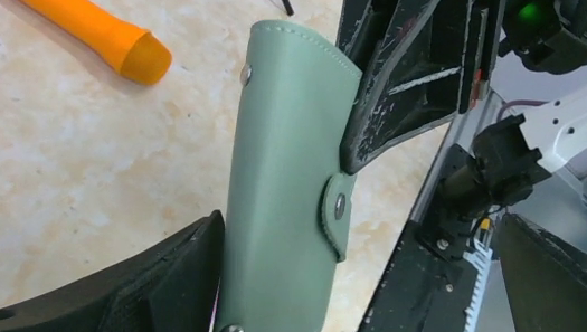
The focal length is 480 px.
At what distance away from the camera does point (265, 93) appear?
0.452 feet

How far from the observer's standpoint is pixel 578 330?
8.7 cm

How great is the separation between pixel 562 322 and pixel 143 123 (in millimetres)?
433

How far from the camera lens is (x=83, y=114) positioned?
0.450m

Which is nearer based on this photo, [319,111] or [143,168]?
[319,111]

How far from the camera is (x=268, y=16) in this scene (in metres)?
0.637

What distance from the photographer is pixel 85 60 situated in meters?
0.478

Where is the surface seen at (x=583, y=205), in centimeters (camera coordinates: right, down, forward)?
(52.0, 7.1, 80.4)

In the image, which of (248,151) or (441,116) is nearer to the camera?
(248,151)

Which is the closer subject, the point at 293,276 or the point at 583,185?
the point at 293,276

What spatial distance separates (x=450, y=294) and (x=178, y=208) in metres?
0.319

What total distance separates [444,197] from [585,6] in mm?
359

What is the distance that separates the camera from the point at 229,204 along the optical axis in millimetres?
135

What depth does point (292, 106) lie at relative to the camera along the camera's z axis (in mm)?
143

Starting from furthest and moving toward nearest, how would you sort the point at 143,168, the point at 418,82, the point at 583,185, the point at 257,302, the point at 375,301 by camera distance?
the point at 583,185, the point at 375,301, the point at 143,168, the point at 418,82, the point at 257,302

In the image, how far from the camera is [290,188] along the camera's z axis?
145mm

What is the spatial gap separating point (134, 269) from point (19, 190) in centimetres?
34.0

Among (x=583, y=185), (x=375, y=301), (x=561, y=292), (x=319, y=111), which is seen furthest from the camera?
(x=583, y=185)

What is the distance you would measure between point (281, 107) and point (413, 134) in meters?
0.098

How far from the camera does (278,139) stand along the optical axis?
0.139 m

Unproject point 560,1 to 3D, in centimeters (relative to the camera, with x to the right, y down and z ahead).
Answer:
(16.4, -10.1, 27.5)

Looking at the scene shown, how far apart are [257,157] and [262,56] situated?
2.9cm

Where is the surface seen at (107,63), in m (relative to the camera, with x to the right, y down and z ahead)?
(-0.169, -0.095, 0.471)
